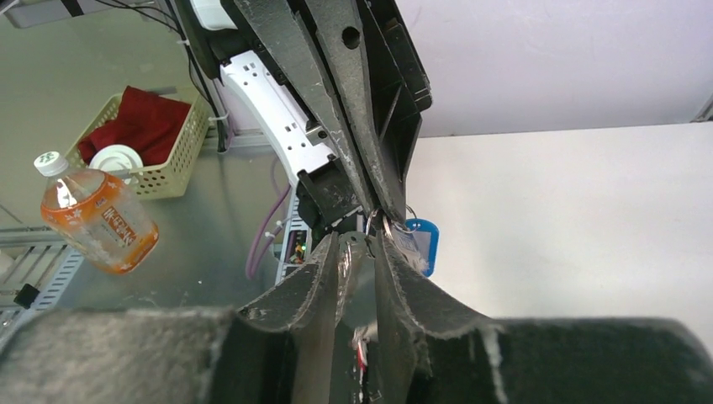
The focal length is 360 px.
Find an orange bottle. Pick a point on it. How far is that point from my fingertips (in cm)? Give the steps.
Where the fingertips would meet: pixel (355, 243), depth ~ 14.9 cm
Orange bottle: pixel (92, 210), depth ~ 47.5 cm
Forward = object depth - fingertip depth = 47.5 - 14.9 = 32.6 cm
Right of the fingertips ~ -35.2 cm
Down from the fingertips ~ -0.5 cm
Total distance = sqrt(forward**2 + right**2 + down**2) = sqrt(32.6**2 + (-35.2)**2 + (-0.5)**2) = 48.0 cm
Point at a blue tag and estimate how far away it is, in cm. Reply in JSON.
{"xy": [424, 229], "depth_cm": 16.8}
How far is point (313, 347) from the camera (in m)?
0.065
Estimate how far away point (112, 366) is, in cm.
3.0
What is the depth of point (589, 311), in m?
0.469
